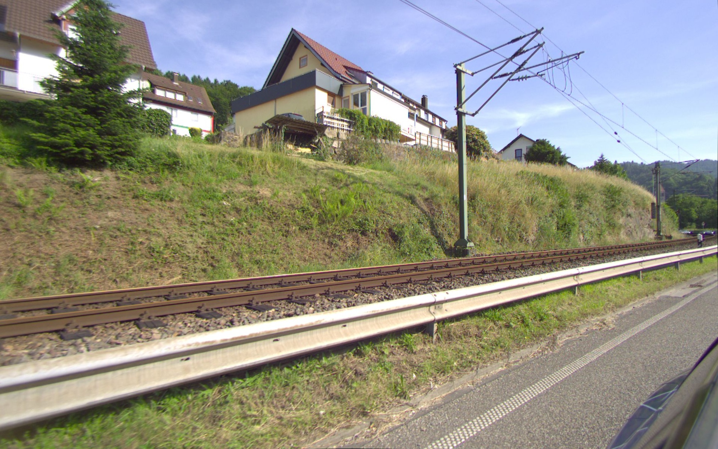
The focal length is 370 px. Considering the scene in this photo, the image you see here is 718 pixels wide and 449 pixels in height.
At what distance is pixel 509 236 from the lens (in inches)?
716

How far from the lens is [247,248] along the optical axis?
35.7 feet

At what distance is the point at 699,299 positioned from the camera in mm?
7536

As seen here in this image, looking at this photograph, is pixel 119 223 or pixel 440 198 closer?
pixel 119 223

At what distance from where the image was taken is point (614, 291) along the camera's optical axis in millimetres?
7130

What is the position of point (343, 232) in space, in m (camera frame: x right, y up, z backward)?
(-0.37, -0.40, -12.83)

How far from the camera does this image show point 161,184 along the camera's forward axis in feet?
38.5

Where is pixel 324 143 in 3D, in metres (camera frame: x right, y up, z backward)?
(-1.72, 4.18, -21.05)

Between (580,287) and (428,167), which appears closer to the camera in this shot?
(580,287)

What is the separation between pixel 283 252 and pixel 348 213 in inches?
127

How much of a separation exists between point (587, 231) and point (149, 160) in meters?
25.0

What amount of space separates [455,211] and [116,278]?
42.7ft

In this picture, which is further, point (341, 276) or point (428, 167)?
point (428, 167)

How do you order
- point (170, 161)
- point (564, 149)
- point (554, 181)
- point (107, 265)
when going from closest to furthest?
point (107, 265)
point (170, 161)
point (554, 181)
point (564, 149)

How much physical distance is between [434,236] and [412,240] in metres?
1.89

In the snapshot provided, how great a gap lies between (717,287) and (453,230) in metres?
8.51

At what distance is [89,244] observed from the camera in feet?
29.8

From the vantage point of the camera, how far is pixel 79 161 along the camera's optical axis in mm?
11517

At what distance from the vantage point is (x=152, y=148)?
1363 cm

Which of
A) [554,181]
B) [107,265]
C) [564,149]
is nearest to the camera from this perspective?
[107,265]

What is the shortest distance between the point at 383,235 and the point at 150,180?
26.3 feet

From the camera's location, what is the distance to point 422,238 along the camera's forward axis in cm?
1434

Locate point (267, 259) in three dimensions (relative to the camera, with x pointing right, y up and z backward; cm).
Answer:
(-251, -109, -1070)
